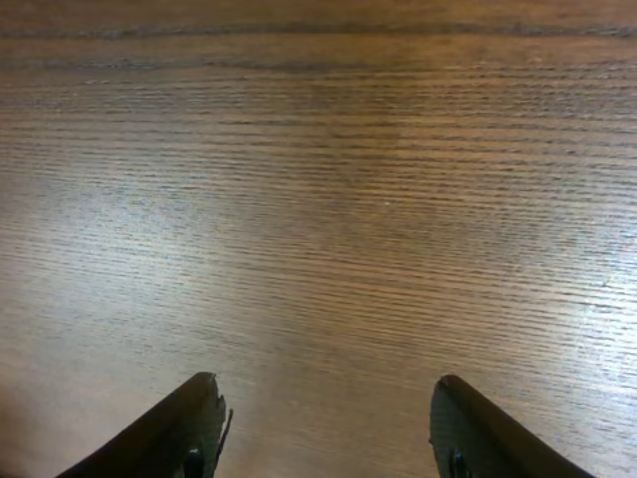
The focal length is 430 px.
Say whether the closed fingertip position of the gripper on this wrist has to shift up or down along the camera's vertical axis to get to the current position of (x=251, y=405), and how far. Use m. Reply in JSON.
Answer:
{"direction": "down", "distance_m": 0.043}

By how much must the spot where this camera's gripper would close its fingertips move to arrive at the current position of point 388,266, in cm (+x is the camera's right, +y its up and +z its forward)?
(2.1, 2.6, 4.5)

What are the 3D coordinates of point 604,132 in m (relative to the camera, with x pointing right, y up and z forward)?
(0.069, 0.026, 0.102)

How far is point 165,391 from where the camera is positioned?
0.714ft

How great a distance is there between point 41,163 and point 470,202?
0.15 metres

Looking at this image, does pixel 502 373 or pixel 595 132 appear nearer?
pixel 595 132

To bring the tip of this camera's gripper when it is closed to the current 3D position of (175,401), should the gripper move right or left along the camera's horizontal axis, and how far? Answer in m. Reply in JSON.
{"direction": "left", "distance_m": 0.027}

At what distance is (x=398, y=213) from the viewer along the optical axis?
129 millimetres

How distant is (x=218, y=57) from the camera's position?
122mm

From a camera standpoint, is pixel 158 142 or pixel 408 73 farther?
pixel 158 142

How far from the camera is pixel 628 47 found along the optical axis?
9.3 centimetres

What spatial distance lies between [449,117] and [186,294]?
122mm

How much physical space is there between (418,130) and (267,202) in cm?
5.4

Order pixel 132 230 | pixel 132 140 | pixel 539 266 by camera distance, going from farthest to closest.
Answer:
pixel 132 230 > pixel 132 140 > pixel 539 266

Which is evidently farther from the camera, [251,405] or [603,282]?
[251,405]

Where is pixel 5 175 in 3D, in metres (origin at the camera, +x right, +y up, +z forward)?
(-0.125, 0.025, 0.173)

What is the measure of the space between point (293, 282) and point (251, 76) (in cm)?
7.1

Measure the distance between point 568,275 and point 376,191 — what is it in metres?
0.06

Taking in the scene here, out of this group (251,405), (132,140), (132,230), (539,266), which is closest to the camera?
(539,266)

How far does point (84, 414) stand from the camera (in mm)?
257

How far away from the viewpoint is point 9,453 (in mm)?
325

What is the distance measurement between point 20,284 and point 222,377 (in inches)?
4.27

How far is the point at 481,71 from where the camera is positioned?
0.340 ft

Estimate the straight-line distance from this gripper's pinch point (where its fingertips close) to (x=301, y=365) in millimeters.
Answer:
84

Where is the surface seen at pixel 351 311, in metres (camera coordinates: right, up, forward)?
(0.012, -0.026, 0.154)

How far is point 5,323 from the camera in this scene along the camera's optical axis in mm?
231

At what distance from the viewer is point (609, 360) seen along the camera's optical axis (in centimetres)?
13.3
